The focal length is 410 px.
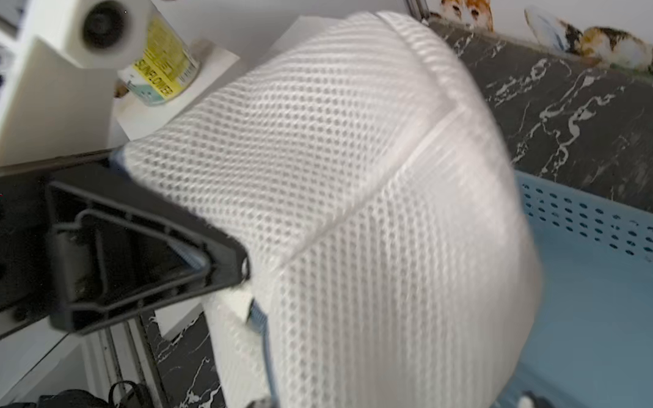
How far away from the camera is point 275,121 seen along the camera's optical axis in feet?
0.641

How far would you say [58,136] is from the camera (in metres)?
0.205

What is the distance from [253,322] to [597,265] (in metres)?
0.372

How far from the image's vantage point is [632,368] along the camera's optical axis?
33.0 cm

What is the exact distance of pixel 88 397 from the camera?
49.3 cm

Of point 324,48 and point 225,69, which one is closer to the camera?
point 324,48

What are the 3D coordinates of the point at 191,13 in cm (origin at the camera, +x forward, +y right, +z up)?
(64.5, -19.4, 26.6)

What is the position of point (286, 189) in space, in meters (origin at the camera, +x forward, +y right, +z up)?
(0.174, -0.015, 0.006)

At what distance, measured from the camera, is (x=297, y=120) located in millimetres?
190

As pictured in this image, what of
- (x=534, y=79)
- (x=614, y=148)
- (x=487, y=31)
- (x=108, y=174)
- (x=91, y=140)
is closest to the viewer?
(x=108, y=174)

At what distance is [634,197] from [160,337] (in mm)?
657

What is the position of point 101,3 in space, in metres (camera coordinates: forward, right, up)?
(0.192, -0.093, 0.080)

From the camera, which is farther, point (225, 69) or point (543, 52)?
point (543, 52)

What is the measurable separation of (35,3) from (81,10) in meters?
0.019

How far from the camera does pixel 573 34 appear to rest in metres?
0.558

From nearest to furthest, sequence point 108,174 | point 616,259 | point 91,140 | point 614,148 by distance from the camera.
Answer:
point 108,174 < point 91,140 < point 616,259 < point 614,148

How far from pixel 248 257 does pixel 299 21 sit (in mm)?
559

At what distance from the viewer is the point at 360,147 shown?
171 mm

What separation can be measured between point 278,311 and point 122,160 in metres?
0.097

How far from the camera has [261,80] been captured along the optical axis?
0.212 meters

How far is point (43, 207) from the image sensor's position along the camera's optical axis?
194mm

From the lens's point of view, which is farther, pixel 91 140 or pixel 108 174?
pixel 91 140

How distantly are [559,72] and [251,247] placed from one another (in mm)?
567
